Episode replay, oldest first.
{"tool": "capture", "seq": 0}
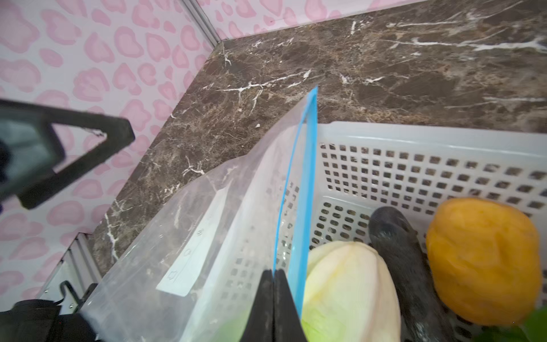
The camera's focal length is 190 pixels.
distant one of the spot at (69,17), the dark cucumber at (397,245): The spot at (69,17)
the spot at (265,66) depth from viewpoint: 480 millimeters
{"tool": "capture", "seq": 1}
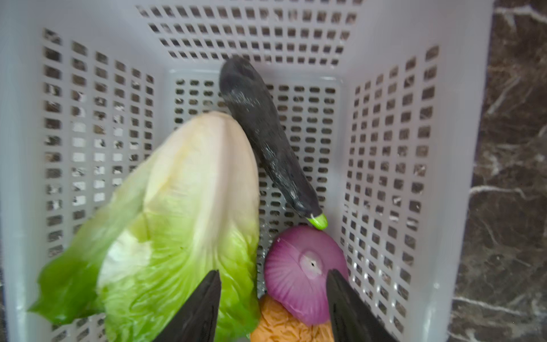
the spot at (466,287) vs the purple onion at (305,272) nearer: The purple onion at (305,272)
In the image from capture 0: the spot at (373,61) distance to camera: 336 millimeters
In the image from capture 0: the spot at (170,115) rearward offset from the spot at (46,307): 303 millimeters
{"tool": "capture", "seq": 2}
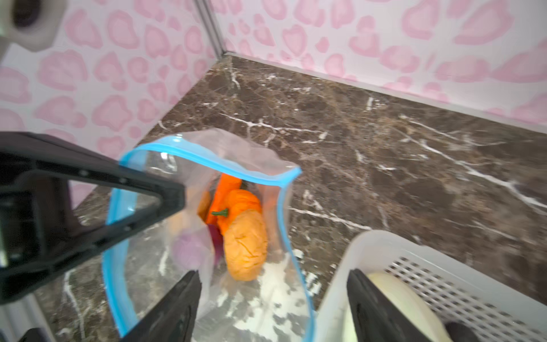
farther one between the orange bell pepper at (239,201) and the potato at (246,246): The orange bell pepper
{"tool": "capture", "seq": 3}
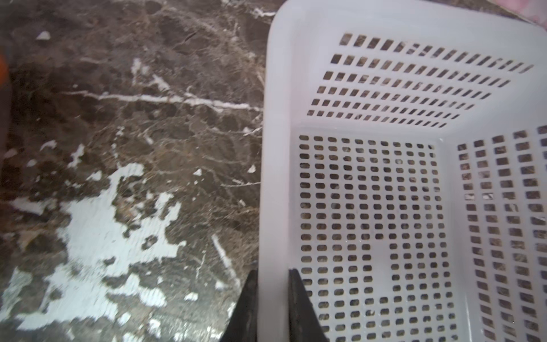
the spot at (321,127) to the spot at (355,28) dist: 99 millimeters
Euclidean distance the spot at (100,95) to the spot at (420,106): 309 millimeters
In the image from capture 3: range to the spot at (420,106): 186 millimeters
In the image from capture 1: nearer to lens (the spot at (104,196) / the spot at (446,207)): The spot at (446,207)
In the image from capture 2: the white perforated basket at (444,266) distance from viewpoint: 189 millimeters
